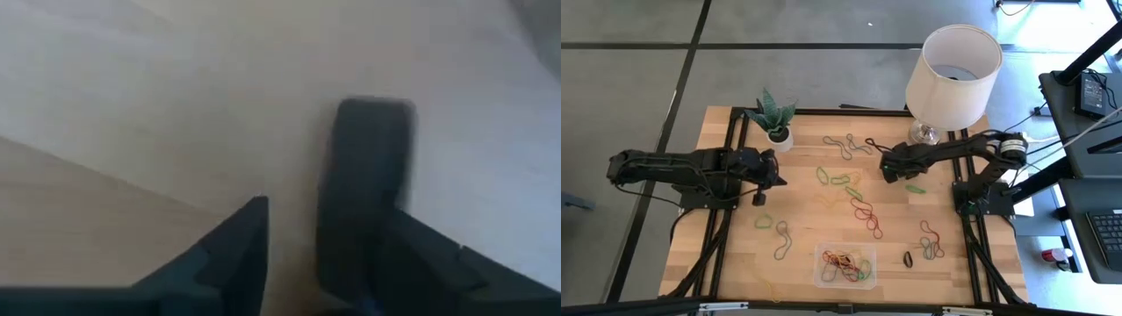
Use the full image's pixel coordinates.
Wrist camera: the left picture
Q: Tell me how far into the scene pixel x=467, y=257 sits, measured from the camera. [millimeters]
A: approx. 70 mm
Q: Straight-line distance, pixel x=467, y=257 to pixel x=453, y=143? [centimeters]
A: approx. 6.2 cm
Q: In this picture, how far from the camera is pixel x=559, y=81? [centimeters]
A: approx. 13.3 cm
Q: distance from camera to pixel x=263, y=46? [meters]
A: approx. 0.107 m
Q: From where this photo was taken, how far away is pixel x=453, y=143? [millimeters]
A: approx. 123 mm
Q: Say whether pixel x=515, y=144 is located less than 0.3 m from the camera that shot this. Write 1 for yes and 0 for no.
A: 1
